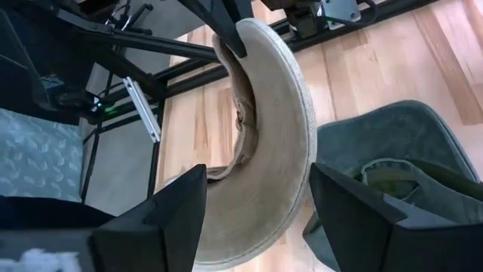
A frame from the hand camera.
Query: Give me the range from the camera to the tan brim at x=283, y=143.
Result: Roughly 13.8 centimeters.
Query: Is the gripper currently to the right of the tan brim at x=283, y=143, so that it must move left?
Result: No.
